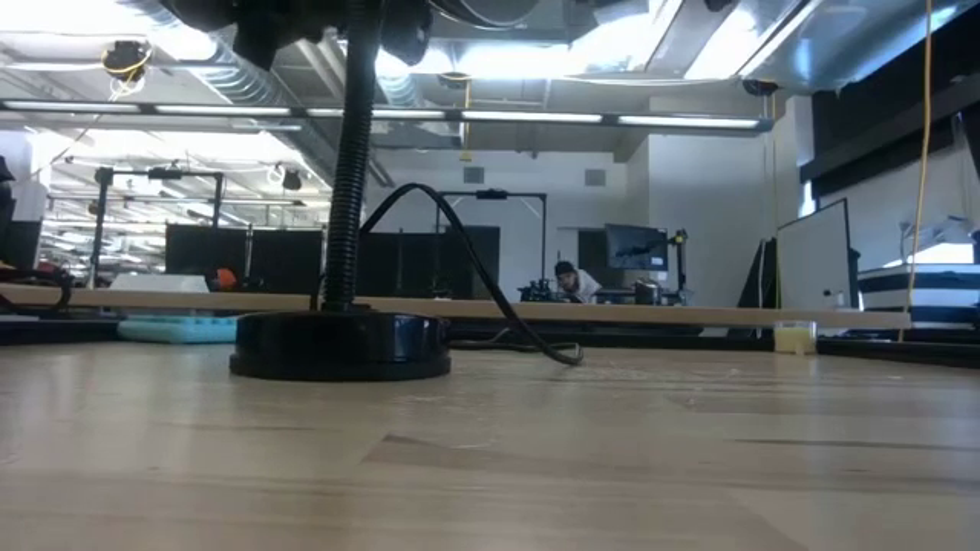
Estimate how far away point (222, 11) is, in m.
0.444
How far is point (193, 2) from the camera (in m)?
0.418
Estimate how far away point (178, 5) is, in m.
0.426
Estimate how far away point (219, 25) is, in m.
0.457
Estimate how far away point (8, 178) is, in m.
0.413
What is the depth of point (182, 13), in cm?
43.6
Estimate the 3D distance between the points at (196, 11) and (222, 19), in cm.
2.5
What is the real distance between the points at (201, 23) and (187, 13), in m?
0.015
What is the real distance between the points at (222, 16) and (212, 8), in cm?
1.6
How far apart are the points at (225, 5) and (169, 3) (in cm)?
4.8
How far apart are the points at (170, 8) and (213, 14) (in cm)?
4.4
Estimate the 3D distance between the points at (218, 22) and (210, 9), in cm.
1.9
